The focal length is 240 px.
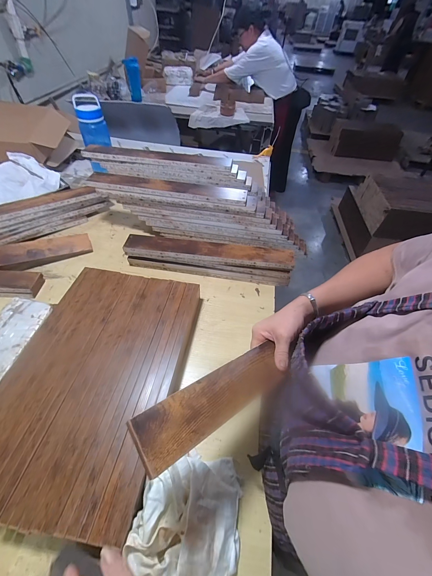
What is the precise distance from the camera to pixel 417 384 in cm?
20.7

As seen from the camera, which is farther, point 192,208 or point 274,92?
point 274,92

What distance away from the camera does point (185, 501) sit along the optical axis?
0.352m

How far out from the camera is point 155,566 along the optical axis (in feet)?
1.004

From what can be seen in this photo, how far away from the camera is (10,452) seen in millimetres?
376

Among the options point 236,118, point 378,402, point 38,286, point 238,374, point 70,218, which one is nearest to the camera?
point 378,402

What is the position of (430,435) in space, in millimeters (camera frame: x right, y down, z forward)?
(162, 112, 183)

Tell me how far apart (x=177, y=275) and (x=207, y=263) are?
10.2cm

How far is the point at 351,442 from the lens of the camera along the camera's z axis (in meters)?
0.207

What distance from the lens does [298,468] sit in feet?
0.771

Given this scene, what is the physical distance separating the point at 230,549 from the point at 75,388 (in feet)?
1.143

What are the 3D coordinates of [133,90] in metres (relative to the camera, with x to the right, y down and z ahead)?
(-0.623, -1.497, 1.833)

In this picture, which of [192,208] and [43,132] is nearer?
[192,208]

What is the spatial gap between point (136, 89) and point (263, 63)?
986 mm

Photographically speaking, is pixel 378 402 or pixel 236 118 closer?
pixel 378 402

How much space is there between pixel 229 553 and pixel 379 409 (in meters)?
0.314

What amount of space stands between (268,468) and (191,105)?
2.284 metres

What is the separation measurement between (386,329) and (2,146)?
1.360 meters

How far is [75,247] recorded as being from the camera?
2.396 feet

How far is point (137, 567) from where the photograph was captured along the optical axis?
0.995 feet

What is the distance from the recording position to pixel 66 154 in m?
1.191

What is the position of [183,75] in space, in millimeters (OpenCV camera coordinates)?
(-301, -1946, 2215)

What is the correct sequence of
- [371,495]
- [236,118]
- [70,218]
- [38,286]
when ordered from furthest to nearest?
[236,118]
[70,218]
[38,286]
[371,495]
